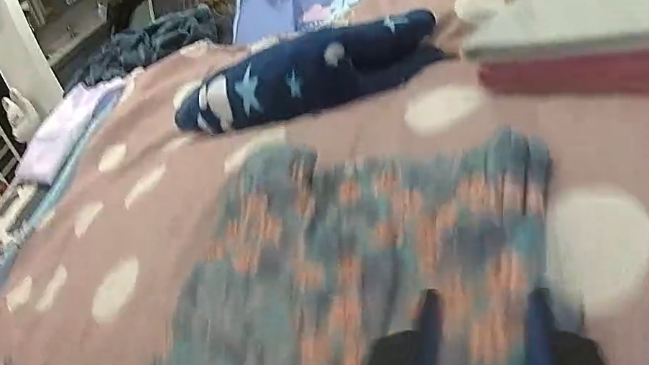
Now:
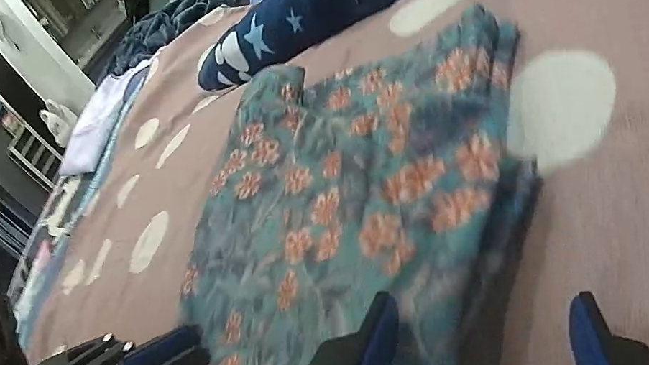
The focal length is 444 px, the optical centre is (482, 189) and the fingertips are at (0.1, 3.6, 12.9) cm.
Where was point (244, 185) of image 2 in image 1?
[242, 259]
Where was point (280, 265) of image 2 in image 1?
out of view
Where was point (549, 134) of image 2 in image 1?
[586, 271]
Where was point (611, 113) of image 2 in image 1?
out of view
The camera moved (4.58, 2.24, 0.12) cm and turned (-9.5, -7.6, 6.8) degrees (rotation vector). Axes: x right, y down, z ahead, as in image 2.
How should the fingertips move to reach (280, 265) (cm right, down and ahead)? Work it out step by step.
In image 1: out of view, so can't triangulate
Depth by eye ≈ 19.5 cm
Right of the camera ≈ -9.7 cm
Down from the camera ≈ 3.7 cm
Offset = (right, down, depth) - fingertips = (-9.7, 3.7, 19.5) - (0.1, 3.6, 12.9) = (-9.8, 0.1, 6.6) cm
Between the fingers? no
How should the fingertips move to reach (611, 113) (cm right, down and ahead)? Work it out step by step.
In image 1: out of view, so can't triangulate
Depth by eye ≈ 17.3 cm
Right of the camera ≈ 5.2 cm
Down from the camera ≈ -3.1 cm
Offset = (right, down, depth) - fingertips = (5.2, -3.1, 17.3) - (0.1, 3.6, 12.9) = (5.1, -6.7, 4.4) cm
Between the fingers? no
